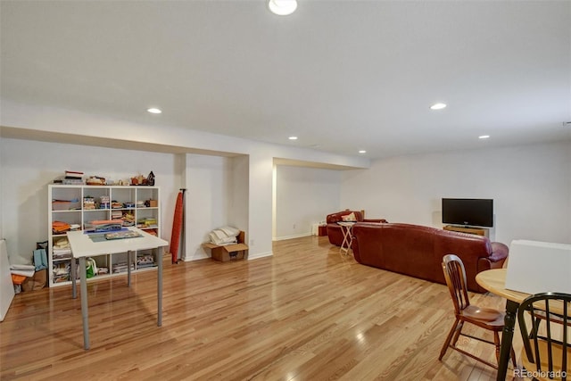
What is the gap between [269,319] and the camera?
274 centimetres

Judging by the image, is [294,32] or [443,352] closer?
[294,32]

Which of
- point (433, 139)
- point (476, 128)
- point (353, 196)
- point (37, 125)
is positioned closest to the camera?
point (37, 125)

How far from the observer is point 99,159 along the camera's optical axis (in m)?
4.20

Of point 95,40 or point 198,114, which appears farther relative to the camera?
point 198,114

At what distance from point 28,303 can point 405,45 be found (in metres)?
4.60

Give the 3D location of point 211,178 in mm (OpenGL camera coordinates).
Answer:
(-1490, 232, -5211)

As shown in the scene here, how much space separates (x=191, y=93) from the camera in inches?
104

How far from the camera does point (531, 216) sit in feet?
17.7

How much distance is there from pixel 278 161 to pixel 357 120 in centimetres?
289

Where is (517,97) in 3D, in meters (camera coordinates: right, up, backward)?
(2.41, 0.96, -2.71)

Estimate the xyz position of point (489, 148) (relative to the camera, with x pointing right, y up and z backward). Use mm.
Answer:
(4608, 948, -5891)

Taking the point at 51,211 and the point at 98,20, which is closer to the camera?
the point at 98,20

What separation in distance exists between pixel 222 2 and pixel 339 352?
262 cm

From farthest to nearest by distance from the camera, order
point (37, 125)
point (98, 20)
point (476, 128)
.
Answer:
point (476, 128) > point (37, 125) > point (98, 20)

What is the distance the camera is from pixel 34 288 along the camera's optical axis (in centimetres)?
341

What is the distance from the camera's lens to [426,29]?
5.19ft

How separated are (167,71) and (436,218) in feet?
22.4

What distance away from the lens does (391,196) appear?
7.50 meters

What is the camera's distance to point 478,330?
253 centimetres

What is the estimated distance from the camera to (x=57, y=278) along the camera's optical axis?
360 centimetres

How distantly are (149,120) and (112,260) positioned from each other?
2.37 m

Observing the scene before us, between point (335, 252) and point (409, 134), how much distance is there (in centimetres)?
284
